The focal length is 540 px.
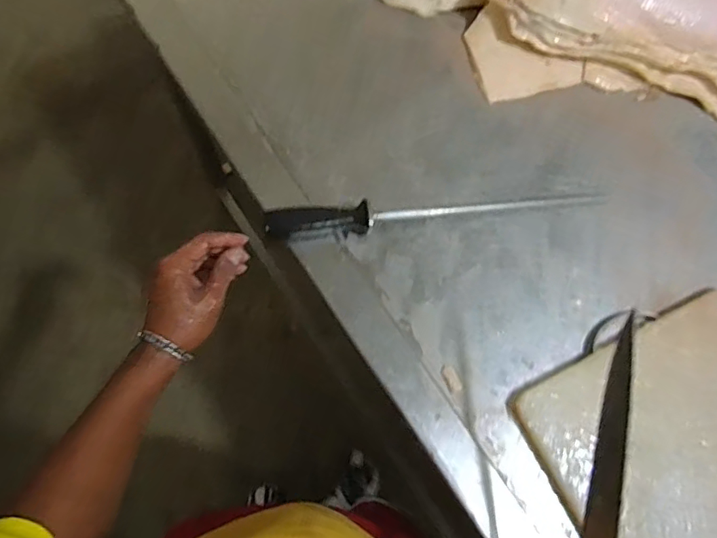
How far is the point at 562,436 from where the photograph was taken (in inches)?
22.31

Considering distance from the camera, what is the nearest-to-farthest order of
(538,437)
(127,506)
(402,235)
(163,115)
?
(538,437) → (402,235) → (127,506) → (163,115)

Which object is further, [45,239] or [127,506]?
[45,239]

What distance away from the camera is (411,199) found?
0.642m

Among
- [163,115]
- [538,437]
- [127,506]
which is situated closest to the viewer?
[538,437]

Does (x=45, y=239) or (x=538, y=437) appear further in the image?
(x=45, y=239)

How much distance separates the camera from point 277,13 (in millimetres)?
705

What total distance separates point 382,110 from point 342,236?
0.572ft

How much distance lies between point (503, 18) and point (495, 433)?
49.6cm

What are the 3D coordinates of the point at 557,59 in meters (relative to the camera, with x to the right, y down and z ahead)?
(0.255, -0.270, 0.704)

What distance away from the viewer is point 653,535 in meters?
0.546

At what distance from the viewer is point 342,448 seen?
4.094ft

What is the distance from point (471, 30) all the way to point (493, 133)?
5.87 inches

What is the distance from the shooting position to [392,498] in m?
1.194

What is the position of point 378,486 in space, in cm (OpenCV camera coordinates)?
(4.4, 48.7, 121.0)

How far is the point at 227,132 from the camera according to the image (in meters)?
0.638

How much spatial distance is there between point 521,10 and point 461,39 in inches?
3.19

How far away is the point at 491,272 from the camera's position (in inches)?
24.78

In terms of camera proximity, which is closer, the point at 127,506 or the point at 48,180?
the point at 127,506

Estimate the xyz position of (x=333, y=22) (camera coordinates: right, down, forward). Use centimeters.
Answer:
(-3.3, -32.5, 70.9)

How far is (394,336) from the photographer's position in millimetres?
578

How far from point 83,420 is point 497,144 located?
536 millimetres

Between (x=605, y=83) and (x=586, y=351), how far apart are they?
346mm
